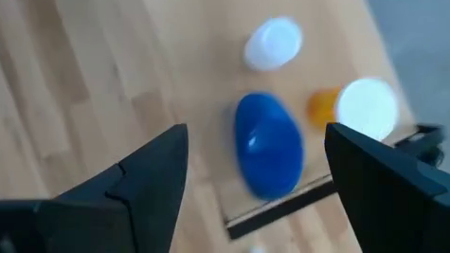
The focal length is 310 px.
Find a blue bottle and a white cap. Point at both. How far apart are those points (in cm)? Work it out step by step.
Blue bottle: at (269, 148), depth ≈ 17.7 cm
White cap: at (274, 45), depth ≈ 21.7 cm
Difference across the image ≈ 6.5 cm
Depth difference = 21.7 − 17.7 = 4.0 cm
Distance = √(difference across the image² + depth difference²) = √(6.5² + 4.0²) = 7.6 cm
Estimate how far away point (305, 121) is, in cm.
27.6
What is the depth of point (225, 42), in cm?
27.1
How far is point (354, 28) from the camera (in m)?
0.290
